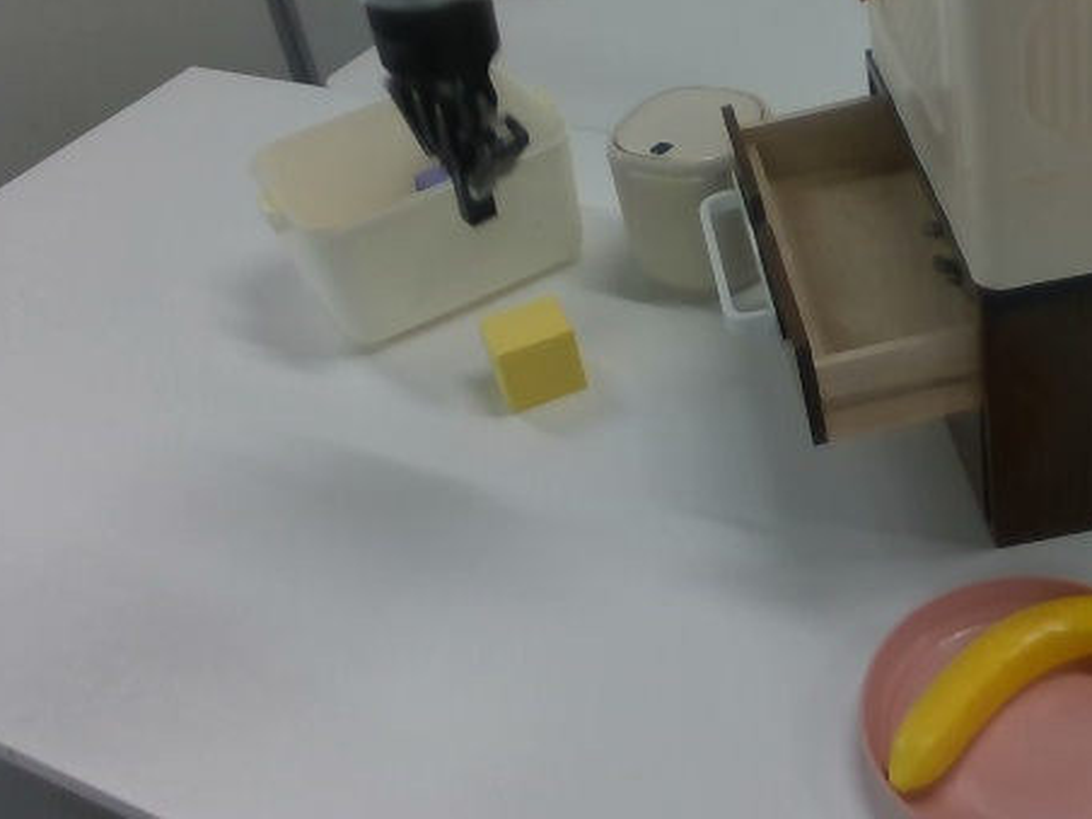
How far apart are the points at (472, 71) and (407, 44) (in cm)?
4.2
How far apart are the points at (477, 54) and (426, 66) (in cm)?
3.1
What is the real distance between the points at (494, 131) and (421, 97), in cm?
6.1
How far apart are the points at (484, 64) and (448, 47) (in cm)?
2.9
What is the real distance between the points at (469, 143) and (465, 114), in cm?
3.8
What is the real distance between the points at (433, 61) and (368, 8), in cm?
4.9
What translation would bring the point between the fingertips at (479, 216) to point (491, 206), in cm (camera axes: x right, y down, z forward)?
1.1, -0.6, -1.5
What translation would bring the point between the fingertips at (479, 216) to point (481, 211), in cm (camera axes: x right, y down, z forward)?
0.5, -0.3, -2.0
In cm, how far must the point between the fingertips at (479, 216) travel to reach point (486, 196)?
2.7
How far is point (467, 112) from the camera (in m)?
0.898
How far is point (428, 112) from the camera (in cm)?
93.2
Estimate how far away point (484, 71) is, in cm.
89.4
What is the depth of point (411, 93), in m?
0.926
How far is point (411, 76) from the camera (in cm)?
88.0
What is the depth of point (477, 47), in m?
0.883
